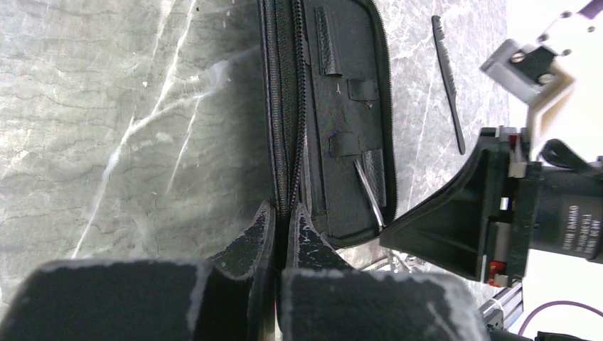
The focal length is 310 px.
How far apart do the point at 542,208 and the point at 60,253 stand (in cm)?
25.8

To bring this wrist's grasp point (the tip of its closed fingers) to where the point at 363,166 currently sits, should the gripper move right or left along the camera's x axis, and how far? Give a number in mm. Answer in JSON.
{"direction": "right", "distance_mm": 62}

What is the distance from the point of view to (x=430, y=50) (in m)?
0.408

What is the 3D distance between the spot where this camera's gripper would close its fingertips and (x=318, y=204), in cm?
9.3

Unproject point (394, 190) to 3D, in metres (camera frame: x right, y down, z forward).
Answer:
(0.089, 0.017, 0.292)

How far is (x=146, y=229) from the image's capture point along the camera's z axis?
159 mm

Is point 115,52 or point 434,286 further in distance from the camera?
point 115,52

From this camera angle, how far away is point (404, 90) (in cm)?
35.3

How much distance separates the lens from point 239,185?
7.82 inches

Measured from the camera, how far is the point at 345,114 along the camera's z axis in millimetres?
261

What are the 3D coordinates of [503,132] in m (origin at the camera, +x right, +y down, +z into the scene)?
(0.139, -0.027, 0.209)

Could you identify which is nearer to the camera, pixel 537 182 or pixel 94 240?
pixel 94 240

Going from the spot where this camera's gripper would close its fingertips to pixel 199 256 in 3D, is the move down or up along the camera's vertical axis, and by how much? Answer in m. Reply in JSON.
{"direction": "down", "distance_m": 0.032}

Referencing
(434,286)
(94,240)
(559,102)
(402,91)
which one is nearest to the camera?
(434,286)

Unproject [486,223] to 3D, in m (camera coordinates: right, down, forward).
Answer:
(0.123, 0.034, 0.201)

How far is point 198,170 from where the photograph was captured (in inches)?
7.06

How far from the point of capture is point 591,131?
1.988 feet

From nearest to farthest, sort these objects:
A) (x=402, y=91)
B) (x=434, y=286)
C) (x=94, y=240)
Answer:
(x=434, y=286) → (x=94, y=240) → (x=402, y=91)

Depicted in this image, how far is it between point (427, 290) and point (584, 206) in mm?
207

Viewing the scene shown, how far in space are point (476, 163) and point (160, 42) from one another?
20.4 cm

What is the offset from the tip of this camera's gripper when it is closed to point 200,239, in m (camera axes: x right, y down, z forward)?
(-0.052, 0.022, 0.030)

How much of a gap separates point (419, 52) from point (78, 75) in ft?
1.207

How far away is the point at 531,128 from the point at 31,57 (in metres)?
0.258

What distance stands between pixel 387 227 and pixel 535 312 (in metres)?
0.657

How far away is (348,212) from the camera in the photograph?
26.0 centimetres

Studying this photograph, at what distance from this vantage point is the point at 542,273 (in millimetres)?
661

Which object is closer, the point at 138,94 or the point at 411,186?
the point at 138,94
